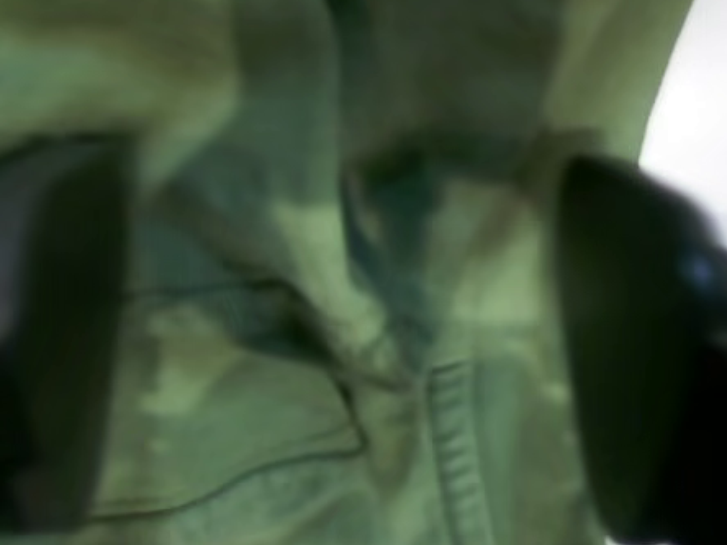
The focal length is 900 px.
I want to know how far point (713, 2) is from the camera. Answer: Around 4.5 in.
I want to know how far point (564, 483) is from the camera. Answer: Around 5.3 in.
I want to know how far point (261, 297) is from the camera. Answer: Around 4.8 in.
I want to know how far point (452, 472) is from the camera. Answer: Around 5.2 in.
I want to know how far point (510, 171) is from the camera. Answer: Around 4.4 in.
